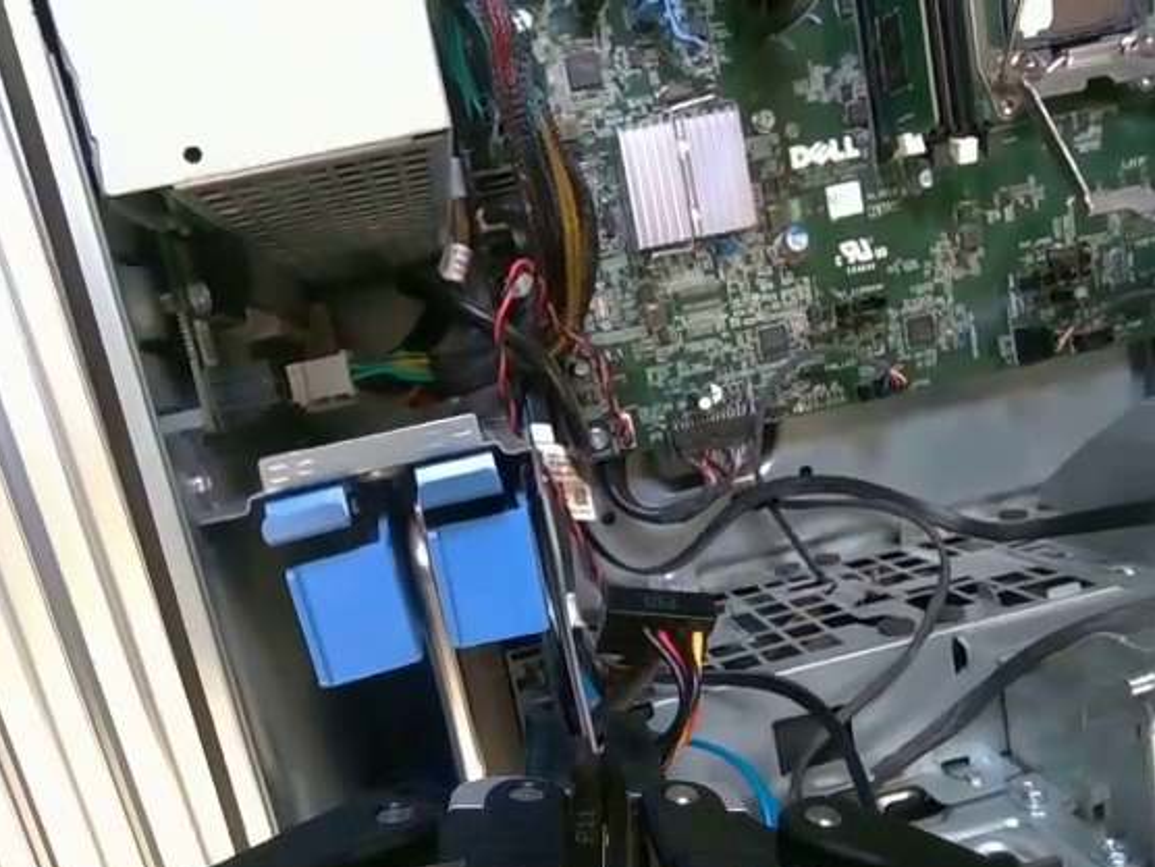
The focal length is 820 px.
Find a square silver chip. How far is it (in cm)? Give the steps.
Position in the image: (684, 161)
Opposite edges: (675, 115), (697, 238)
Size in the image = sqrt((697 - 675)^2 + (238 - 115)^2) = 125 px
Physical size ≈ 4.2 cm
Distance from the camera = focal length * physical size / size in the image = 820 * 4.2 / 125 = 27.6 cm
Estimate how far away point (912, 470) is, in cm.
33.1
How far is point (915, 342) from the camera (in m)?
0.31
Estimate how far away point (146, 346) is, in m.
0.15
